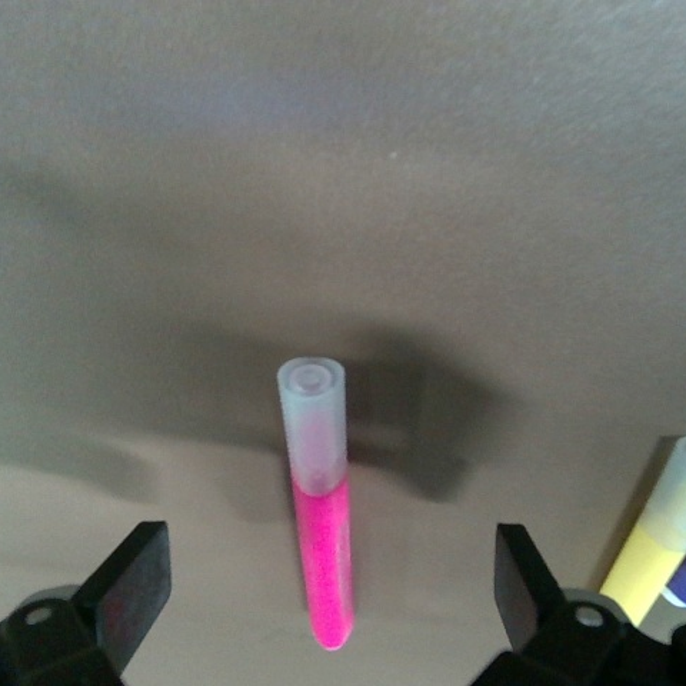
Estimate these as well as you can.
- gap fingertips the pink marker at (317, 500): 2.9cm.
